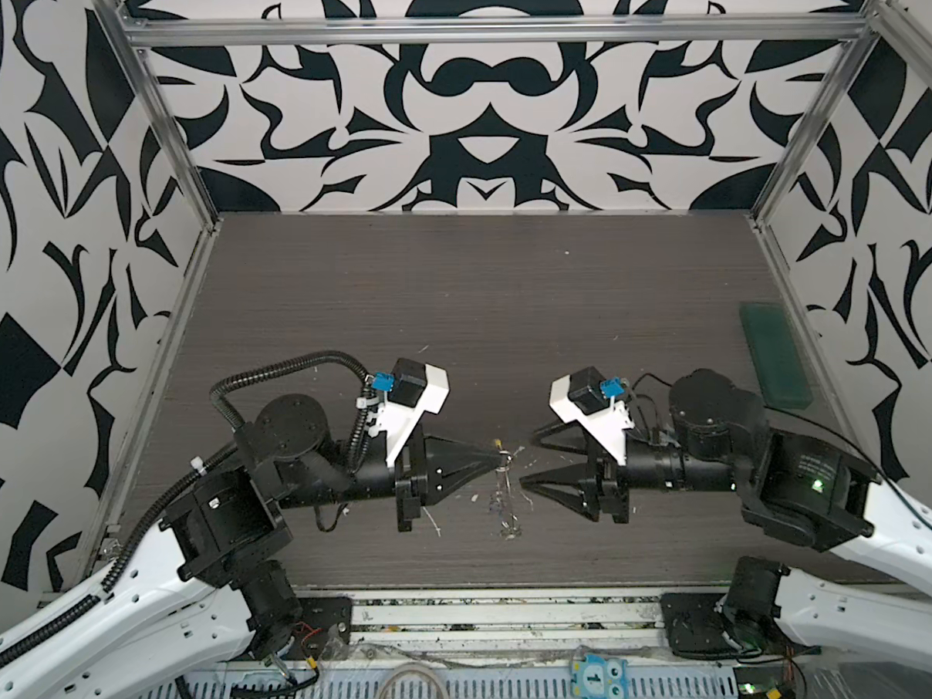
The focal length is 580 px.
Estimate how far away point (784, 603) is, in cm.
63.5
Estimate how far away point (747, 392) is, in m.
0.471
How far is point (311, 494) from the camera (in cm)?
51.6
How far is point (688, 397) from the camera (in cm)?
48.4
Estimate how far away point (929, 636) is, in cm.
53.2
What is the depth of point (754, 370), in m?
1.004
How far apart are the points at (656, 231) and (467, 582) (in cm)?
80.1
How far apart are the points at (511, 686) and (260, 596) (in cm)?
32.8
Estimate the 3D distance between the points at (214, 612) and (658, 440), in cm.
49.4
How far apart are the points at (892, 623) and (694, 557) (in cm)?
27.1
